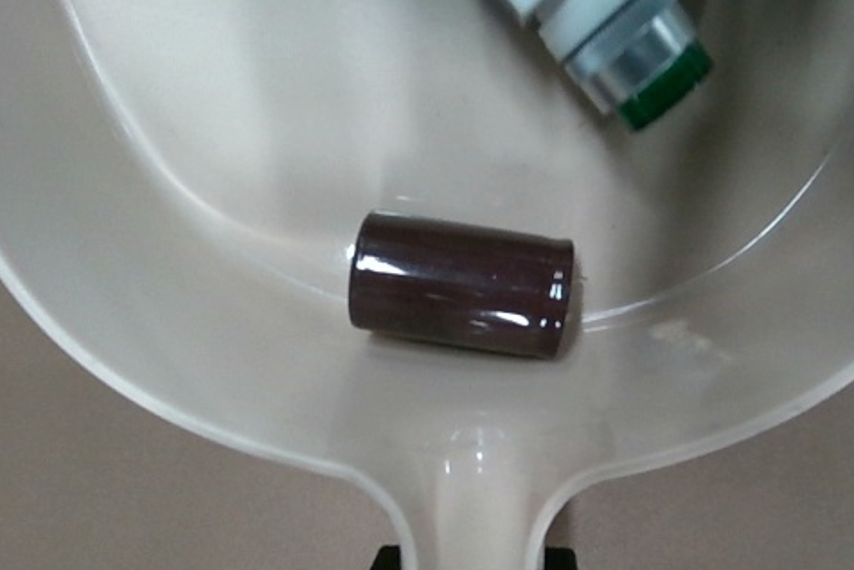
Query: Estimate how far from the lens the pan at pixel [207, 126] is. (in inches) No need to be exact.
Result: Roughly 7 inches from the viewpoint.
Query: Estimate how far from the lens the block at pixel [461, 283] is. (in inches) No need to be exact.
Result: Roughly 6 inches from the viewpoint.
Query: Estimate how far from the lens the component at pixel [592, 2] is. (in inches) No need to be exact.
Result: Roughly 6 inches from the viewpoint.
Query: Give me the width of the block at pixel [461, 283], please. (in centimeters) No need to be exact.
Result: Maybe 3 centimeters.
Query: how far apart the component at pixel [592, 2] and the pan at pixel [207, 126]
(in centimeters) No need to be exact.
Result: approx 10 centimeters
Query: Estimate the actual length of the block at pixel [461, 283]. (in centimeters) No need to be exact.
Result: Around 5 centimeters, longest side.
